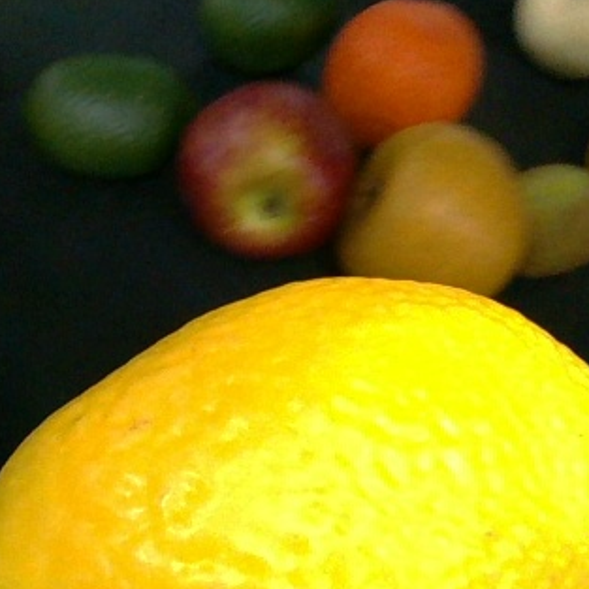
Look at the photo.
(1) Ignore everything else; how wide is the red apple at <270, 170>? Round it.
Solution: Around 8 centimeters, I'd say.
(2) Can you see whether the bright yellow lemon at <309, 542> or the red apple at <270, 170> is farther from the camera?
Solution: I think the red apple.
